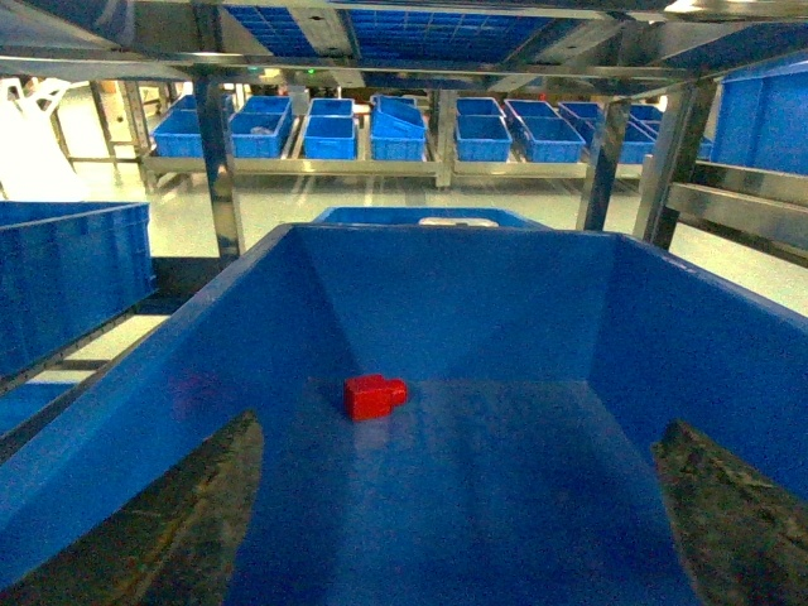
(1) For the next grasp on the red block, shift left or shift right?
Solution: left
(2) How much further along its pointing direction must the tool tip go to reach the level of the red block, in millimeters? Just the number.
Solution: 297
